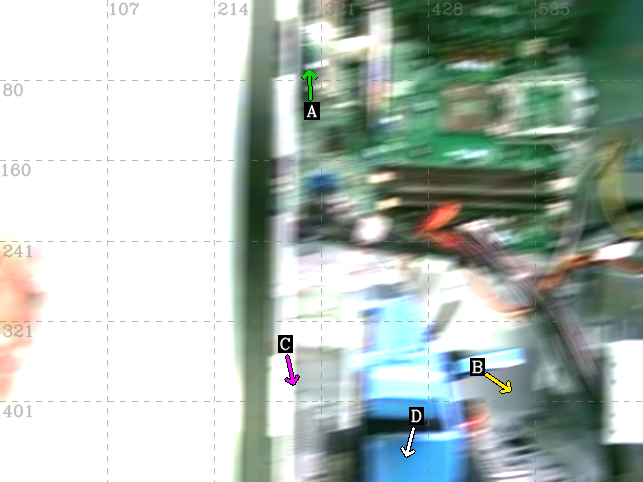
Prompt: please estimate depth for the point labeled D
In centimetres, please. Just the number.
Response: 13.0

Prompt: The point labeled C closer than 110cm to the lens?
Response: yes

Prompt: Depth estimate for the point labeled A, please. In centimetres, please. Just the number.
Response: 45.4

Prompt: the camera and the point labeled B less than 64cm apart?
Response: yes

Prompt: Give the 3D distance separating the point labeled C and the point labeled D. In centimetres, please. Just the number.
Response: 35.6

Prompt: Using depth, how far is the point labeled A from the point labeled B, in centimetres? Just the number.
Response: 31.9

